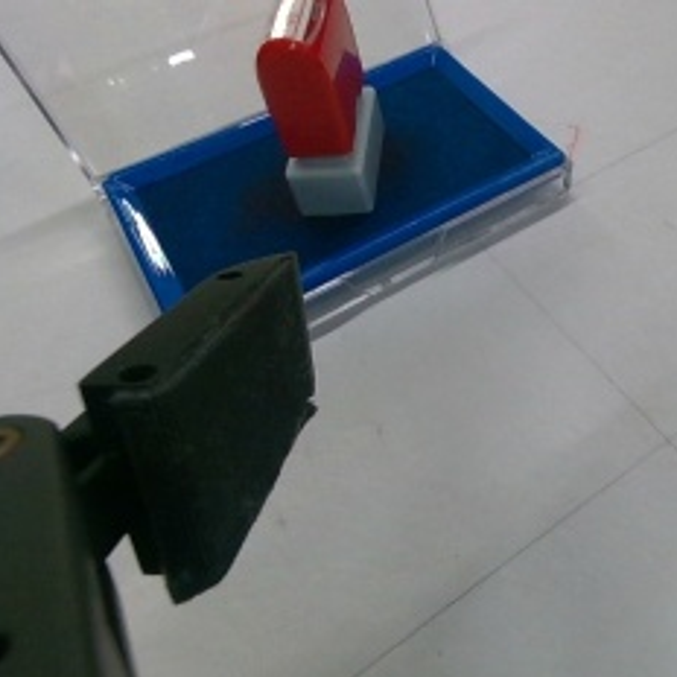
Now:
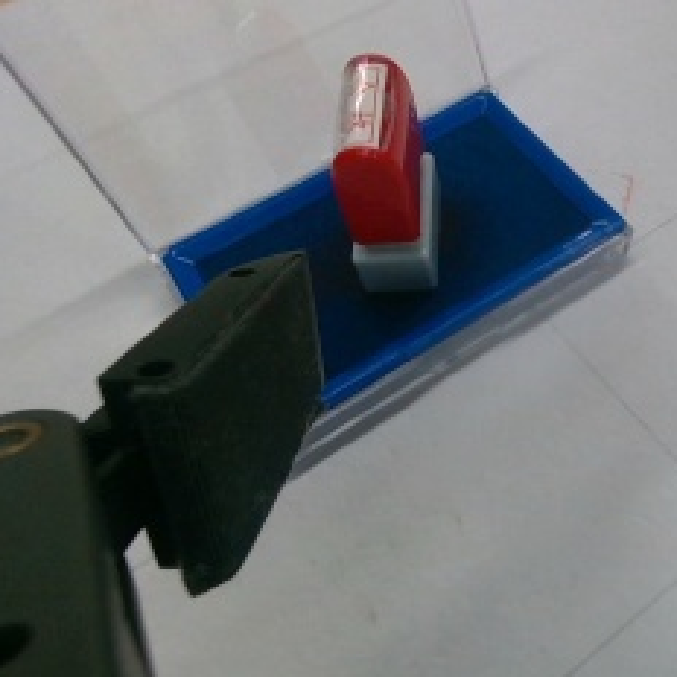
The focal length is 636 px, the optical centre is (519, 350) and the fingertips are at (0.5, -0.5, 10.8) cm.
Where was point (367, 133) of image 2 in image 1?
[292, 29]
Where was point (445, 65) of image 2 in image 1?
[400, 29]
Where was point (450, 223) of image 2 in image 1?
[392, 156]
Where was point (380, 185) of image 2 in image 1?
[309, 87]
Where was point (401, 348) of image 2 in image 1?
[330, 262]
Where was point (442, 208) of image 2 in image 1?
[383, 141]
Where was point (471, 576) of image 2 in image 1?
[388, 484]
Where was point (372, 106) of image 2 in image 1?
[301, 7]
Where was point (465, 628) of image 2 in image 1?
[377, 534]
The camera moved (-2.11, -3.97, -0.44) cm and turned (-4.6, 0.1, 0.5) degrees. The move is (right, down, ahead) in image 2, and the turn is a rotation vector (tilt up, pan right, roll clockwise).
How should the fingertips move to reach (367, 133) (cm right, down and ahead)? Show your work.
Same point in image 1: (292, 29)
Lens distortion: small
With the camera's turn undone = (292, 29) rotated by (4.6, -0.1, -0.5) degrees = (277, -36)
Disparity in y = -36 − 133 = -169 px
Pixels from centre = -36 − 350 = -386 px
Depth = (focal length × move down − pixels from centre × move ahead) ÷ disparity = (636 × (-3.97) − (-386) × (-0.44)) ÷ (-169) = (-2524.92 − 169.84) ÷ (-169) = -2694.76 ÷ (-169) = 15.9 cm
Right of the camera = (x − centre x) × depth ÷ focal length = (367 − 519) × 15.9 ÷ 636 = -3.8 cm
Down from the camera = (y − centre y) × depth ÷ focal length = (133 − 350) × 15.9 ÷ 636 = -5.4 cm
Offset = (right, down, depth) − fingertips = (-3.8, -5.4, 15.9) − (0.5, -0.5, 10.8) = (-4.3, -4.9, 5.1) cm
Between the fingers? no
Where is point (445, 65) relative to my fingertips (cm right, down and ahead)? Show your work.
Same point in image 1: (400, 29)
Lens distortion: small
With the camera's turn undone = (400, 29) rotated by (4.6, -0.1, -0.5) degrees = (390, -37)
Disparity in y = -37 − 65 = -102 px
Pixels from centre = -37 − 350 = -387 px
Depth = (focal length × move down − pixels from centre × move ahead) ÷ disparity = (636 × (-3.97) − (-387) × (-0.44)) ÷ (-102) = (-2524.92 − 170.28) ÷ (-102) = -2695.2 ÷ (-102) = 26.4 cm
Right of the camera = (x − centre x) × depth ÷ focal length = (445 − 519) × 26.4 ÷ 636 = -3.1 cm
Down from the camera = (y − centre y) × depth ÷ focal length = (65 − 350) × 26.4 ÷ 636 = -11.8 cm
Offset = (right, down, depth) − fingertips = (-3.1, -11.8, 26.4) − (0.5, -0.5, 10.8) = (-3.6, -11.3, 15.6) cm
Between the fingers? no
